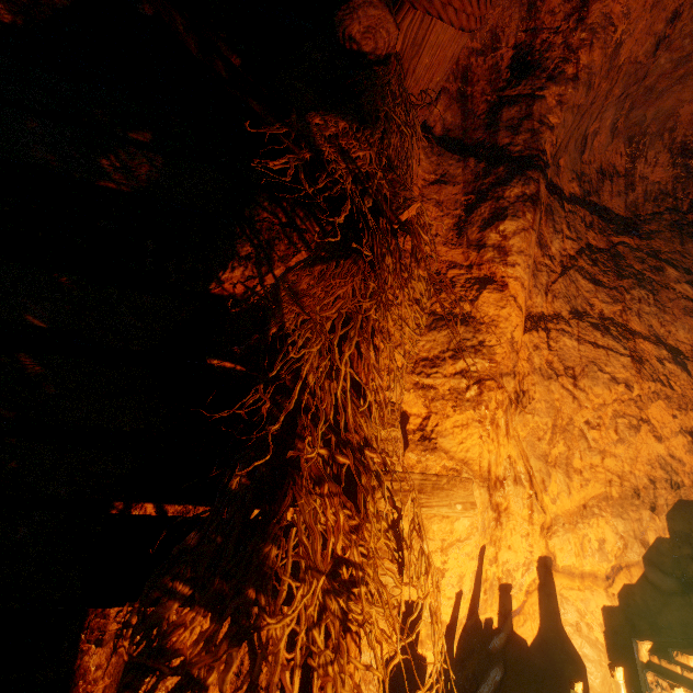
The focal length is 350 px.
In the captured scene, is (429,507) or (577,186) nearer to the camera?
(429,507)

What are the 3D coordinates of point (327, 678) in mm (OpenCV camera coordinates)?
(-44, 757, 801)

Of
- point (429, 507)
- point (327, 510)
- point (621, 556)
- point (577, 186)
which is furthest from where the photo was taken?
point (577, 186)

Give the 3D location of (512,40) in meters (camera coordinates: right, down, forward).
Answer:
(1.01, -1.86, 2.12)

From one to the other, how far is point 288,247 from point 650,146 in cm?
318

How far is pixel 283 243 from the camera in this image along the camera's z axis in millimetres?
1943

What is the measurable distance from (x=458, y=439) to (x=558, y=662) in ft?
4.47

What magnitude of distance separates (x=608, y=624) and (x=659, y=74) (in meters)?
3.62

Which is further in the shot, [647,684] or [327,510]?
[647,684]

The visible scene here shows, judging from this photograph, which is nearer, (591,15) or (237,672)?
(237,672)

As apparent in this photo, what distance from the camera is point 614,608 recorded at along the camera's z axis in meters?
2.03

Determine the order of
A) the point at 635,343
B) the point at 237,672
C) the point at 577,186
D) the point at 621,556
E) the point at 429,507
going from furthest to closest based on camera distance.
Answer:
the point at 577,186, the point at 635,343, the point at 621,556, the point at 237,672, the point at 429,507

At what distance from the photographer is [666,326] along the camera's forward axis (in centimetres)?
260

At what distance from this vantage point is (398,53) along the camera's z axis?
1711 millimetres

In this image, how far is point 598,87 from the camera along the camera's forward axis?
7.35 feet

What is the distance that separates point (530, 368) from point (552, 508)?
2.80 ft

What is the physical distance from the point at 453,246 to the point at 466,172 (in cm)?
52

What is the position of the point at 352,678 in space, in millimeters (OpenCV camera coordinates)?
(15, 797, 844)

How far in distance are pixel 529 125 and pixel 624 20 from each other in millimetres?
688

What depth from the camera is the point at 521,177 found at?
2088mm

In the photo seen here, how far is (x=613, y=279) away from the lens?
261 cm

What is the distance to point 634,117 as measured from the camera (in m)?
2.75

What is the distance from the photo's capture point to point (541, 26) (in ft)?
6.70
